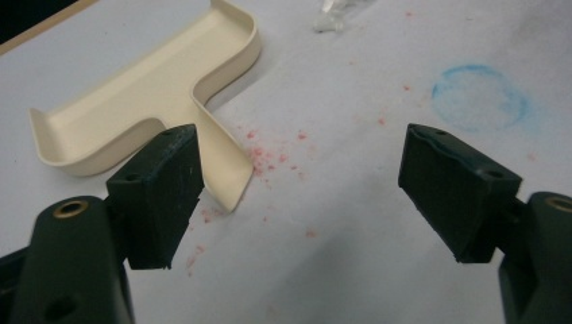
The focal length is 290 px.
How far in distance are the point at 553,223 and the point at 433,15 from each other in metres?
0.188

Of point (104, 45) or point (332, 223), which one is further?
point (104, 45)

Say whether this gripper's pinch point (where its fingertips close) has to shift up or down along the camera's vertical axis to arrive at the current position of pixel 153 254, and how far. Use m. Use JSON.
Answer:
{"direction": "down", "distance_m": 0.029}

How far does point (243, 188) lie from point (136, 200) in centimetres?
9.2

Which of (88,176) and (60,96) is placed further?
(60,96)

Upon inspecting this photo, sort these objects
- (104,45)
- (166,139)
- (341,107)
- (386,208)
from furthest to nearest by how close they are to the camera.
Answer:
(104,45)
(341,107)
(386,208)
(166,139)

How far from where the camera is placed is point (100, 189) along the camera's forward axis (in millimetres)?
187

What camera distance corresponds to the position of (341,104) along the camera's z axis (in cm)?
18.0

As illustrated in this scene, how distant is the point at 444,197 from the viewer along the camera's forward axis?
8.5 centimetres

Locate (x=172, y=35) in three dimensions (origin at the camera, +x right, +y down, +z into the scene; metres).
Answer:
(-0.101, -0.112, 0.259)

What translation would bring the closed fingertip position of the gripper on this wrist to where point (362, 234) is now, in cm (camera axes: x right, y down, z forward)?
(3.1, 3.8, 2.9)

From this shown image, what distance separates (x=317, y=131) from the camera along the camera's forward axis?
0.173 metres

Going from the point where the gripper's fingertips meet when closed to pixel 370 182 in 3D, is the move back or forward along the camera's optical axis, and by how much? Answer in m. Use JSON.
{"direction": "forward", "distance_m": 0.042}

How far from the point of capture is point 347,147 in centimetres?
16.3

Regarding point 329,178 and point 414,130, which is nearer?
point 414,130

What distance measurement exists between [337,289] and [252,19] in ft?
0.612

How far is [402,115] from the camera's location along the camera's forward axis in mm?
166

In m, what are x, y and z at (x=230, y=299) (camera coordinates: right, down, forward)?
(-0.026, 0.063, 0.135)

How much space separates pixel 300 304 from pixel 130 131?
0.467ft

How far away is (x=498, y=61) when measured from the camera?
0.171 metres

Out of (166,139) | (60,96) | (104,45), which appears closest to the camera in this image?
(166,139)

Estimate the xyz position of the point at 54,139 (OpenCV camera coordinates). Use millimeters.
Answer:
(-176, -17, 220)

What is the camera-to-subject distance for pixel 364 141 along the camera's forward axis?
0.163m

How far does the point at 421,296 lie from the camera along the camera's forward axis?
0.119 m

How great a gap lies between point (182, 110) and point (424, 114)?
6.24 inches

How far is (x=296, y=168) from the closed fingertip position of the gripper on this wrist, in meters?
0.057
